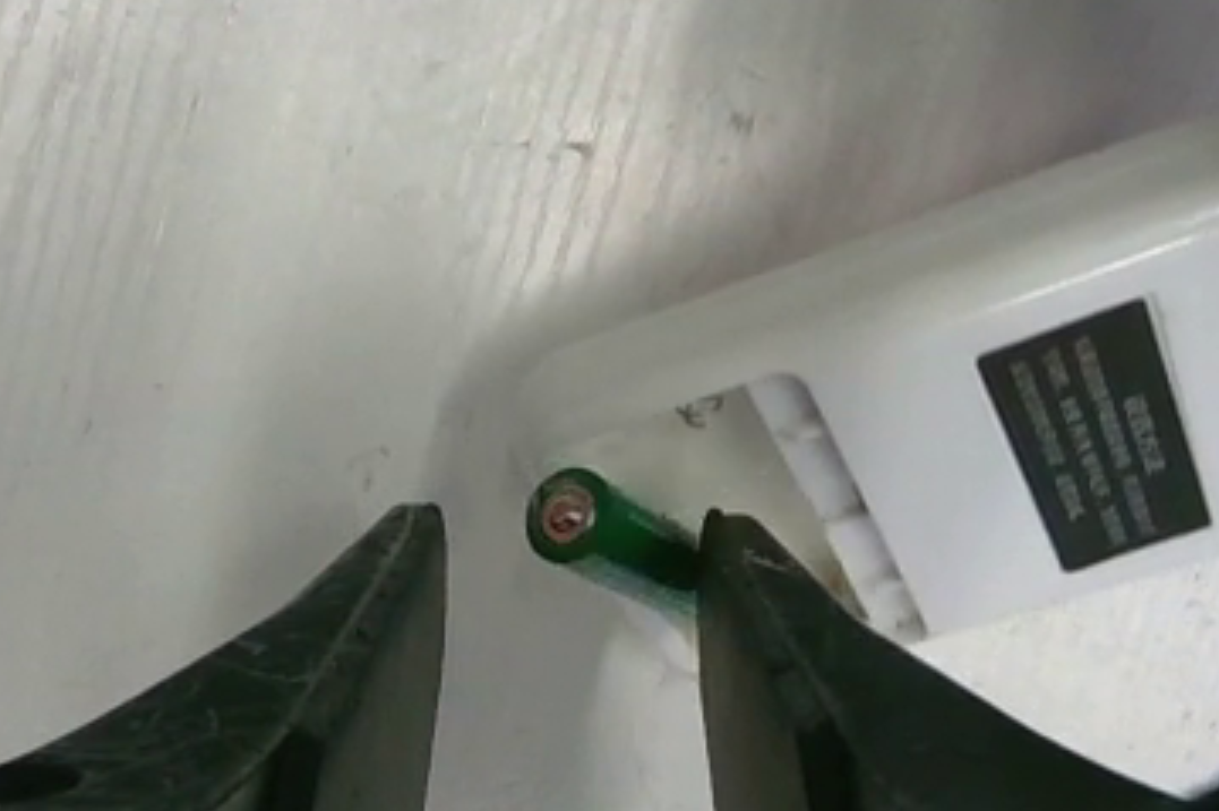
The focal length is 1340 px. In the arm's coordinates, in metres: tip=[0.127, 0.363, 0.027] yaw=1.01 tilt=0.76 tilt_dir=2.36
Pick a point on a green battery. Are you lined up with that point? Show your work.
Green battery: pixel (585, 527)
Where the gripper would land, going straight down: (553, 533)
Error right in the image ≈ 0.003 m
Error up in the image ≈ 0.001 m
Image right, in the arm's axes = (cos(yaw), sin(yaw)) = (cos(1.01), sin(1.01)) = (0.532, 0.847)
Image up, in the arm's axes = (-sin(yaw), cos(yaw)) = (-0.847, 0.532)
Move = error right × image right + error up × image up = 0.003 × (0.532, 0.847) + 0.001 × (-0.847, 0.532) = (0.001, 0.003) m
Target = tip + move = (0.127, 0.363) + (0.001, 0.003) = (0.128, 0.366) m
Distance to move = √(0.001² + 0.003²) = 0.003 m
Lined up (within 0.02 m)? 0.003 < 0.02, so yes
